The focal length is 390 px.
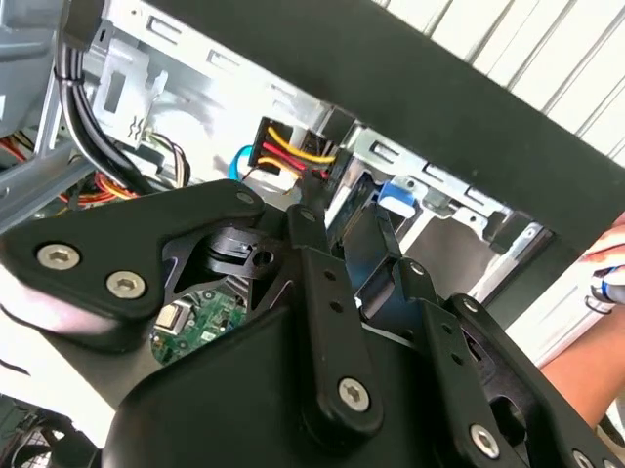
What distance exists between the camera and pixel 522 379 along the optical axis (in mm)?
98

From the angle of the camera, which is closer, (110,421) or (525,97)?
(110,421)

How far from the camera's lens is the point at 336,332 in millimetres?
75

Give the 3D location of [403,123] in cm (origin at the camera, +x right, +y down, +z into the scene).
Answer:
(3.4, -4.0, 14.4)

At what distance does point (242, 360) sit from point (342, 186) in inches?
5.07

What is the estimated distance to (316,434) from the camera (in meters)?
0.061

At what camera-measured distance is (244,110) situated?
1.012 feet

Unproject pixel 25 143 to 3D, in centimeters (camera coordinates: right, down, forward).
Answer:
(-20.5, -6.3, 27.4)

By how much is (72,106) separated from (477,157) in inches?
7.15

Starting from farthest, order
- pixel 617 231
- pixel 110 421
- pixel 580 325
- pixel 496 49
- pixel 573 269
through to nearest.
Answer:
1. pixel 580 325
2. pixel 573 269
3. pixel 617 231
4. pixel 496 49
5. pixel 110 421

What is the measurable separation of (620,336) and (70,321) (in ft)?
1.744

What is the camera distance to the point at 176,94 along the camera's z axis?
11.91 inches

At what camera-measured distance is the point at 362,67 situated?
0.441 ft

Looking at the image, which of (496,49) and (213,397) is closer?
(213,397)

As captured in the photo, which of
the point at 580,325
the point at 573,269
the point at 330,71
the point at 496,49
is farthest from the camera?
the point at 580,325

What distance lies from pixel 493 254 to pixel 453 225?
3.05 inches

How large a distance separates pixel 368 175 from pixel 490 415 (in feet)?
0.425

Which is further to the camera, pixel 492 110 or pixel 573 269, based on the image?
pixel 573 269

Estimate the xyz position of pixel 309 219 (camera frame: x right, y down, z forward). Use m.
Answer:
(-0.001, -0.004, 0.121)

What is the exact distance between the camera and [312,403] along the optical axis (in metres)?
0.062

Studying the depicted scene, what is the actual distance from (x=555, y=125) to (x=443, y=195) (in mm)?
52

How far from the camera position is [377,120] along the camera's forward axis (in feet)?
0.469

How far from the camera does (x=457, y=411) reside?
71 mm
